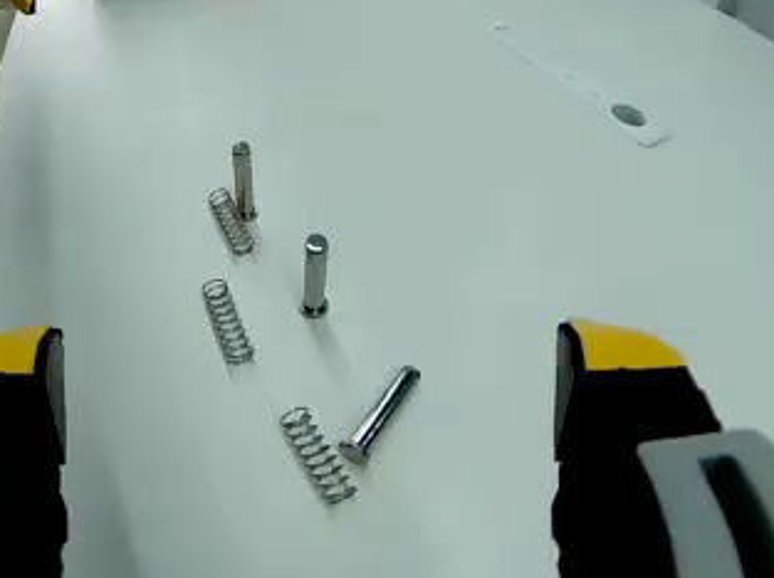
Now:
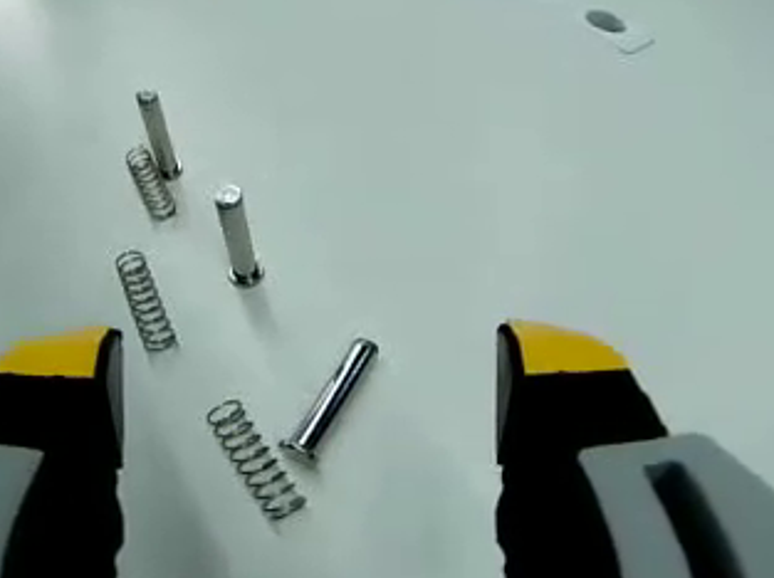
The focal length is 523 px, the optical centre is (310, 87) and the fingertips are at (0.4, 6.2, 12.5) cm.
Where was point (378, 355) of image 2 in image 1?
[420, 380]
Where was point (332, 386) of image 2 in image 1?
[382, 402]
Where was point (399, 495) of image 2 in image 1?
[433, 491]
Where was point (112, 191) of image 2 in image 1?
[191, 224]
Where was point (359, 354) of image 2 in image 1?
[405, 378]
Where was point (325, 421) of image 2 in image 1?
[375, 429]
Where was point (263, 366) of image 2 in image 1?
[326, 382]
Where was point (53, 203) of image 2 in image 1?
[134, 229]
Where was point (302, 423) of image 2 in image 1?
[357, 429]
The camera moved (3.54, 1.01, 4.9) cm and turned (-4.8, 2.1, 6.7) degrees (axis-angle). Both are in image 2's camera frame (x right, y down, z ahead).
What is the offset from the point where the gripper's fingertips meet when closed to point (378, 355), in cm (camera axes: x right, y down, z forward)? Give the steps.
In image 1: (420, 380)
Lens distortion: too large to triangulate
Depth ≈ 19.9 cm
Right of the camera ≈ 2.9 cm
Down from the camera ≈ 11.3 cm
From the fingertips = (right, down, depth) − fingertips = (2.9, 11.3, 19.9) − (0.4, 6.2, 12.5) = (2.5, 5.1, 7.4) cm
Between the fingers? no
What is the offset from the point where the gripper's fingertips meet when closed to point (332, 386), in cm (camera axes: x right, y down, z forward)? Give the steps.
In image 1: (382, 402)
Lens distortion: too large to triangulate
Depth ≈ 18.2 cm
Right of the camera ≈ 0.9 cm
Down from the camera ≈ 11.8 cm
From the fingertips = (right, down, depth) − fingertips = (0.9, 11.8, 18.2) − (0.4, 6.2, 12.5) = (0.5, 5.6, 5.7) cm
Between the fingers? no
